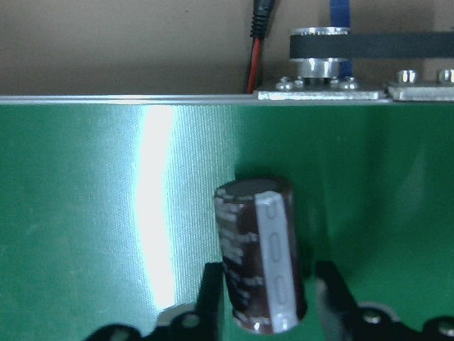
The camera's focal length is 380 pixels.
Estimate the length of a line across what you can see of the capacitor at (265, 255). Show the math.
Real size ~ 2.8 cm
Edge pixels: (223, 260), (296, 252)
Apparent size = sqrt((296 - 223)**2 + (260 - 252)**2) = 73 px
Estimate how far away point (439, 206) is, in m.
0.147
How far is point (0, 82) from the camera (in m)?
0.241
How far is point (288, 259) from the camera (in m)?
0.139
